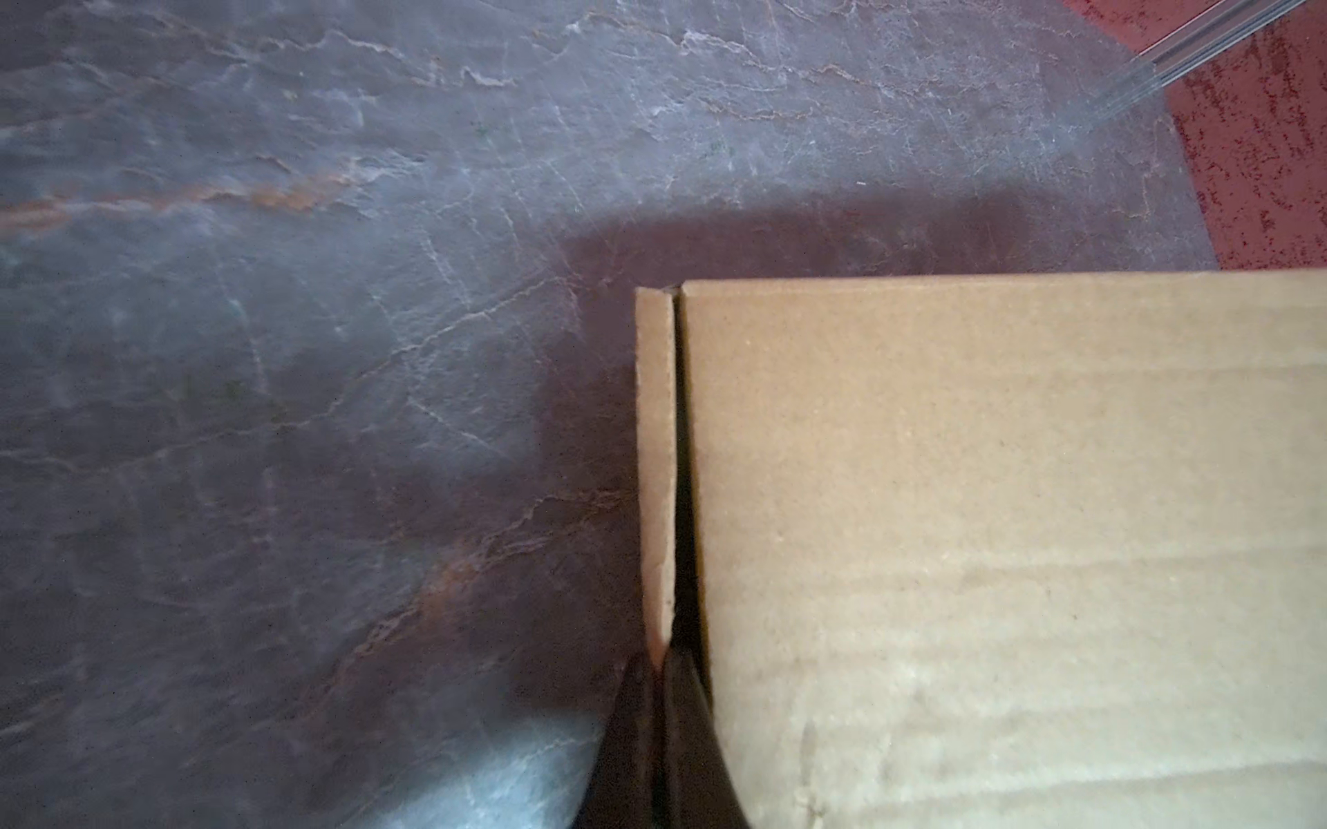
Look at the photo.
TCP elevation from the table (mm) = 41
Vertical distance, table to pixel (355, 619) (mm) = 0
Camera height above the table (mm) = 134
